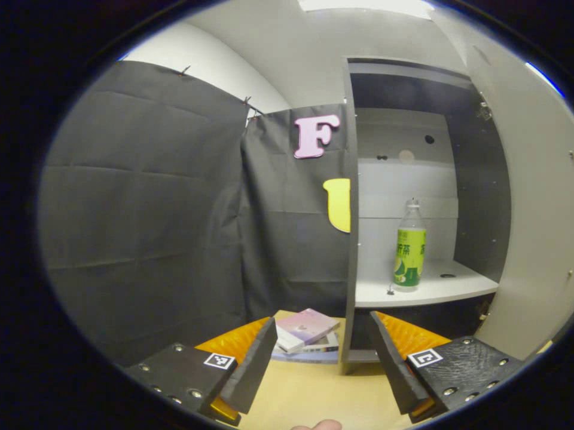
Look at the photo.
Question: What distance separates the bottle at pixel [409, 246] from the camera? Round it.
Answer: I'd say 32 cm.

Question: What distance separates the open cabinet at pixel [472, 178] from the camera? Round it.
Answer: I'd say 35 cm.

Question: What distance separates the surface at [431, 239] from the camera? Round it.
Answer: I'd say 50 cm.

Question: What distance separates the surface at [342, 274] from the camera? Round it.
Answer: I'd say 89 cm.

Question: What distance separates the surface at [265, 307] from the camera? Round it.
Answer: I'd say 100 cm.

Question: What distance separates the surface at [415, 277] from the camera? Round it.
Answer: I'd say 32 cm.

